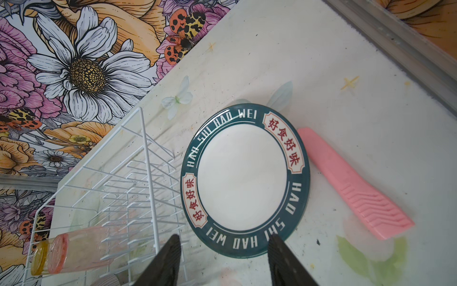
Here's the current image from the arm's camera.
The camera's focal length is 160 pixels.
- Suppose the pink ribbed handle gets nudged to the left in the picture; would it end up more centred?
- yes
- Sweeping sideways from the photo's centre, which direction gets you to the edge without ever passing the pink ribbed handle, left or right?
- left
